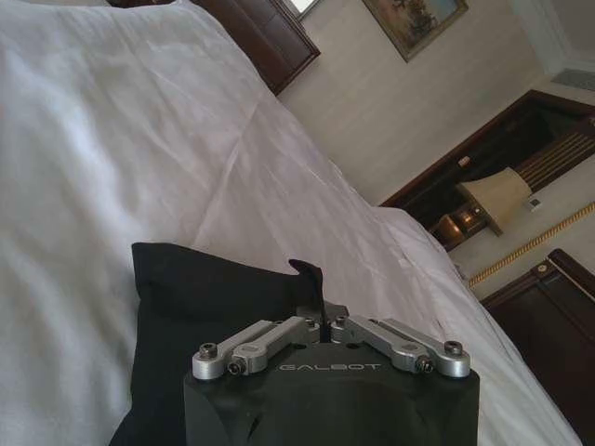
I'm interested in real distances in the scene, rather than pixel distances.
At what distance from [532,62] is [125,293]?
3.894 m

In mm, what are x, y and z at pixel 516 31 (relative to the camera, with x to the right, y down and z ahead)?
(1806, -1641, 3023)

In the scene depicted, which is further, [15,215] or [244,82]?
[244,82]

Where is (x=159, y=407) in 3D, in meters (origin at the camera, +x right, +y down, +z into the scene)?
(-0.075, 0.097, 0.197)

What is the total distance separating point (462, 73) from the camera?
124.69 inches

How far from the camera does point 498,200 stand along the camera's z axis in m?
2.235

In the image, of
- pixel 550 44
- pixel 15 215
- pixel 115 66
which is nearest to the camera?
pixel 15 215

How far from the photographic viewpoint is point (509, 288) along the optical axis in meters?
2.063

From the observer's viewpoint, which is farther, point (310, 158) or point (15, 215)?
point (310, 158)

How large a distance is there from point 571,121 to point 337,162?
1.868 meters

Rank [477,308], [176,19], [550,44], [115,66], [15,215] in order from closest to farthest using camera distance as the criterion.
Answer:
[15,215] → [115,66] → [176,19] → [477,308] → [550,44]

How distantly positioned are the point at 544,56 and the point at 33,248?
3.980 m

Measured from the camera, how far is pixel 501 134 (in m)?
3.289

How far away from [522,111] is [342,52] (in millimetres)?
1664

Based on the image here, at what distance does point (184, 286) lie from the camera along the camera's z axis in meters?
0.263

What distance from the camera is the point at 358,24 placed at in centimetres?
294.4

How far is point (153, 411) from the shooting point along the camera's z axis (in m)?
0.194

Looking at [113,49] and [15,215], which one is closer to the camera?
[15,215]

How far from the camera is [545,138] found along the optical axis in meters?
3.122

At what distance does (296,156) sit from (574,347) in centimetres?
167.6

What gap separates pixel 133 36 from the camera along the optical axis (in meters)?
0.596

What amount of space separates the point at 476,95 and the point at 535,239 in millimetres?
1640

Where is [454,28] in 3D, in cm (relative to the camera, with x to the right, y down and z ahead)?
(127.3, -164.4, 298.8)
